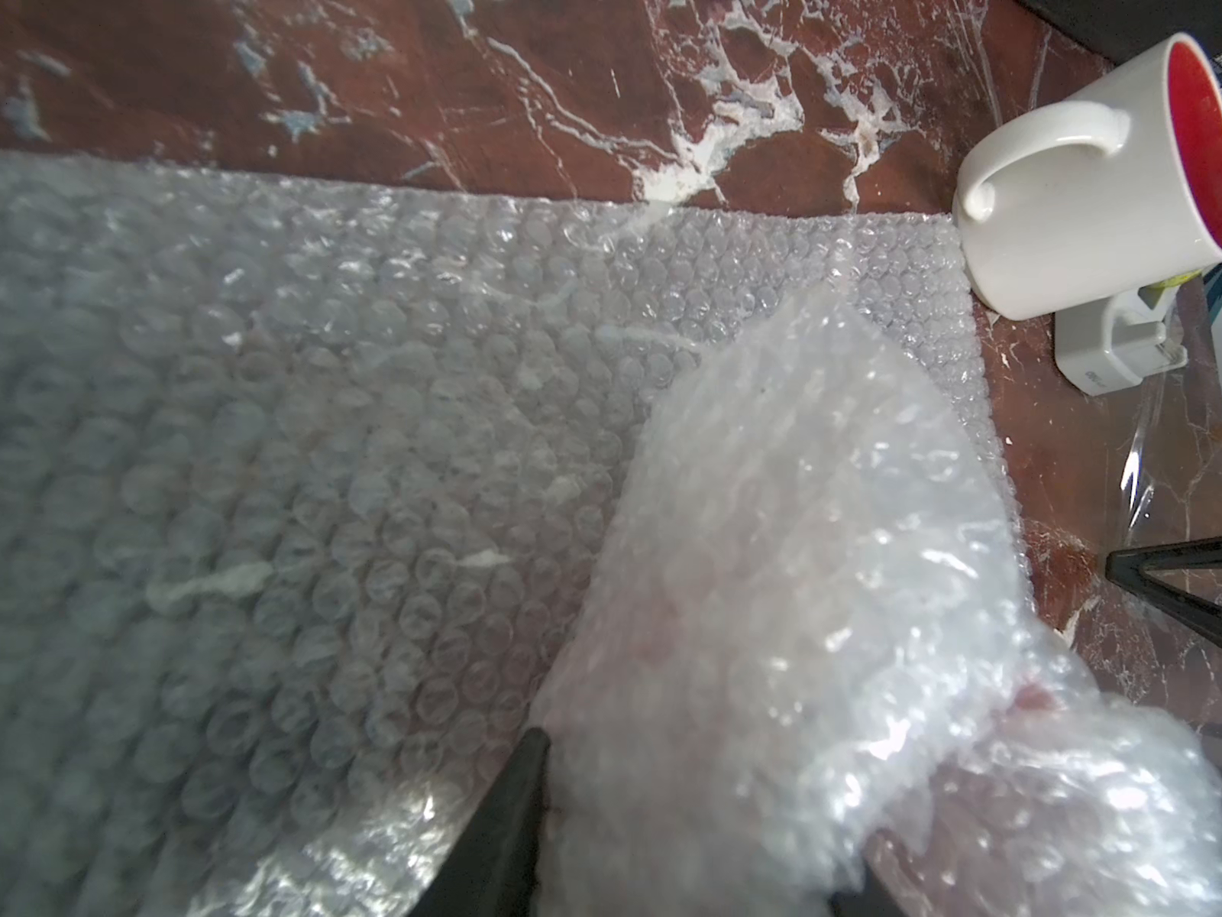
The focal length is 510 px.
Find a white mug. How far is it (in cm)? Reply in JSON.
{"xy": [1097, 205], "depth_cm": 20.5}
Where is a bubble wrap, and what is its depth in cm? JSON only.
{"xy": [282, 406], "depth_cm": 11.3}
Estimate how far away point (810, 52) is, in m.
0.214
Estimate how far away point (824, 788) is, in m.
0.056
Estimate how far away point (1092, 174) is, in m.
0.201
